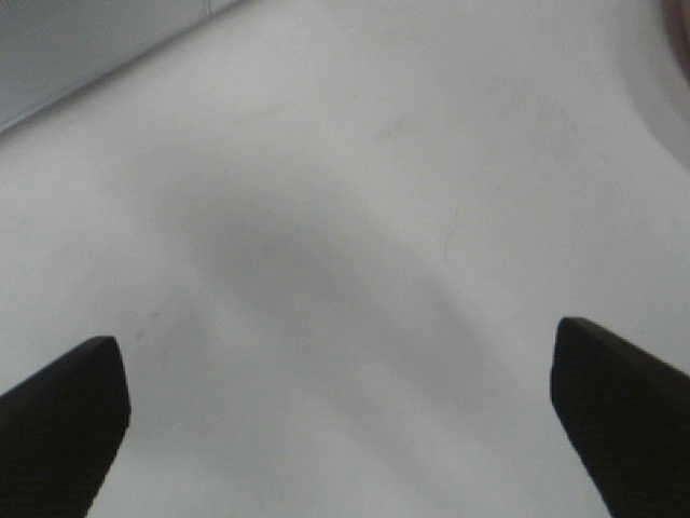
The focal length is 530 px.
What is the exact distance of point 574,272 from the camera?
24.6cm

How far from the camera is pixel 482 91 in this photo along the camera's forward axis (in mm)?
265

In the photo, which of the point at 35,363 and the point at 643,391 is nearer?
the point at 643,391

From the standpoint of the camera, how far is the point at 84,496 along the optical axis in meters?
0.10

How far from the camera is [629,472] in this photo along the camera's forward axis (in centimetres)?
9.6

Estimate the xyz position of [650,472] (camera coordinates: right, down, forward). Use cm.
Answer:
(5.1, 3.9, 8.9)

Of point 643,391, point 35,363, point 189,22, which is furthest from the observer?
point 189,22

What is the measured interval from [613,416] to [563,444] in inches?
5.70

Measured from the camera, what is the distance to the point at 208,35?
0.26 m

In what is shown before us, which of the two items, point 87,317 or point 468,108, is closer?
point 87,317

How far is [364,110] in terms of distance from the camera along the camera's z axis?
0.25m

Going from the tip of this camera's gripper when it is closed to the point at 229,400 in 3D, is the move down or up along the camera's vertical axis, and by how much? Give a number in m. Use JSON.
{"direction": "down", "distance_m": 0.035}

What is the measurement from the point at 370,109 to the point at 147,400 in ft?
0.53

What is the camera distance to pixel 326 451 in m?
0.21

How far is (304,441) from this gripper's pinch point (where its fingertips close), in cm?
10.8

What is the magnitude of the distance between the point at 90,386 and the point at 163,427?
111mm

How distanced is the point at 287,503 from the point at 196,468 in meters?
0.04

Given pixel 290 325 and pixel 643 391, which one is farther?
pixel 290 325

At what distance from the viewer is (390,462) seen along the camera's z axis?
8.51 inches

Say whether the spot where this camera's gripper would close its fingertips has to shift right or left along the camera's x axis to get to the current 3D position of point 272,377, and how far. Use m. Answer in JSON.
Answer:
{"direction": "left", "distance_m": 0.029}

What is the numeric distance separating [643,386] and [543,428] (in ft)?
0.50

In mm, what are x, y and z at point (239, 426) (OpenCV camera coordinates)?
(-41, 76, 213)

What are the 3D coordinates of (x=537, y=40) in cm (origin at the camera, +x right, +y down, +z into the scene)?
(10.0, -10.0, 27.6)

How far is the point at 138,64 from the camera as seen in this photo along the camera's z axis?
0.25m

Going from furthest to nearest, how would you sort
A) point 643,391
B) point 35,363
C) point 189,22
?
point 189,22 > point 35,363 > point 643,391

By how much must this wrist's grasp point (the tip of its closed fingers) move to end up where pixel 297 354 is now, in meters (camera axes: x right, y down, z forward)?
(-0.019, 0.018, 0.102)

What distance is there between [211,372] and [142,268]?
0.05 metres
